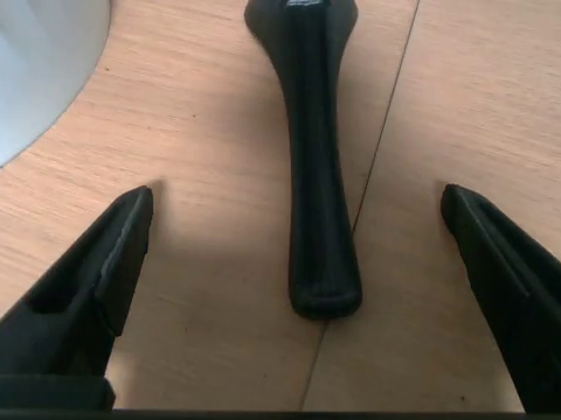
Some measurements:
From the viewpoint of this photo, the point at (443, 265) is 5 inches away.
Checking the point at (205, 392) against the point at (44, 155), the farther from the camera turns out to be the point at (44, 155).
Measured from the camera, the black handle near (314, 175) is 5 inches away.
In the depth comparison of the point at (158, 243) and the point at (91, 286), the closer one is the point at (91, 286).
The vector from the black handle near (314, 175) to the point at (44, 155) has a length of 4 inches.
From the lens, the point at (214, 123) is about 5 inches away.
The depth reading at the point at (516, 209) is 5 inches.
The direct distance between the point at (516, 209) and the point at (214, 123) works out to 4 inches.
